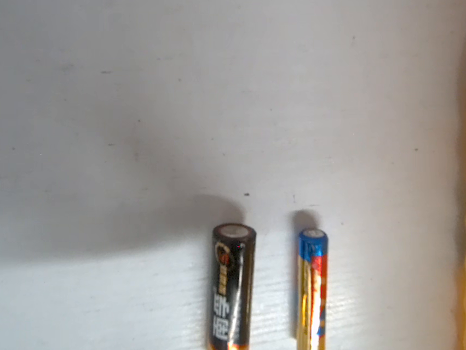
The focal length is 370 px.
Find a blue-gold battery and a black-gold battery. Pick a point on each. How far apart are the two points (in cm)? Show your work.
Blue-gold battery: at (311, 237), depth ≈ 12.1 cm
Black-gold battery: at (231, 237), depth ≈ 11.3 cm
Offset across the image ≈ 2.6 cm
Depth offset = 12.1 − 11.3 = 0.8 cm
Total distance = √(offset across the image² + depth offset²) = √(2.6² + 0.8²) = 2.7 cm
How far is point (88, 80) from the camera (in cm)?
10.8
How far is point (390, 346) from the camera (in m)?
0.14
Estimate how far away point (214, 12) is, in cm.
10.9
